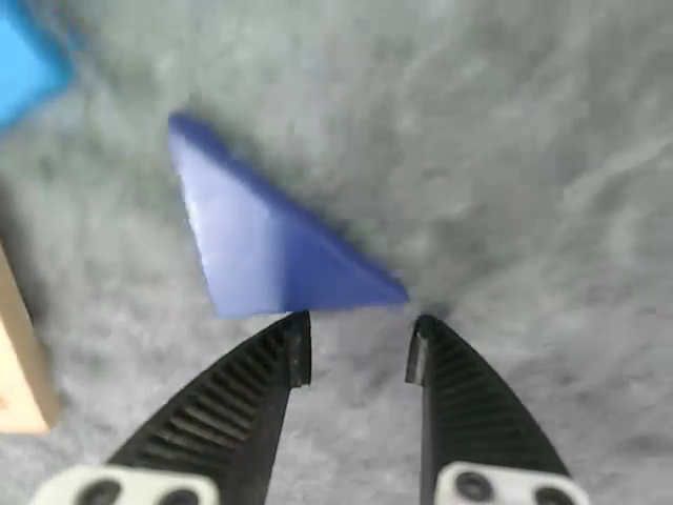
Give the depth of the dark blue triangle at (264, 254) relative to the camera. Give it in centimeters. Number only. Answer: 11.2
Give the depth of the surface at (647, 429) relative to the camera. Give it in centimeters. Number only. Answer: 13.5
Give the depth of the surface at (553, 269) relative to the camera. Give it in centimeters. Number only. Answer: 11.4
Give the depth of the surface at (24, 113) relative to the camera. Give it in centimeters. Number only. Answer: 9.3
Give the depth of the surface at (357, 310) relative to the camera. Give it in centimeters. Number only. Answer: 12.3
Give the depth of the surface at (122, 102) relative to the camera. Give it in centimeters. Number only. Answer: 10.1
